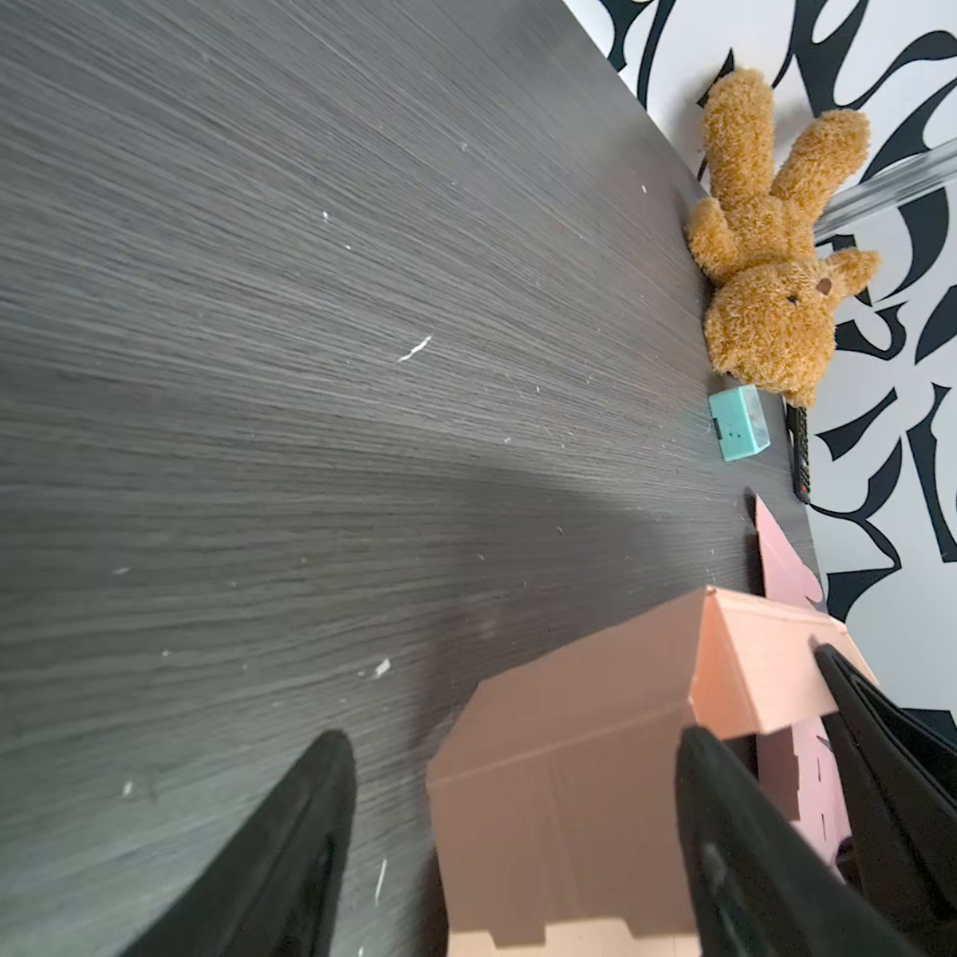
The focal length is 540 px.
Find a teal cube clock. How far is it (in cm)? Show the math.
Position in the image: (738, 407)
Edges: (731, 390), (749, 455)
Size in the image = sqrt((749 - 731)^2 + (455 - 390)^2) = 67 px
Actual size ≈ 5.8 cm
Distance = focal length * actual size / size in the image = 540 * 5.8 / 67 = 46.7 cm
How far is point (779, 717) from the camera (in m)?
0.160
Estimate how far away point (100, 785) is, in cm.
12.0
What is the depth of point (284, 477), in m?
0.168
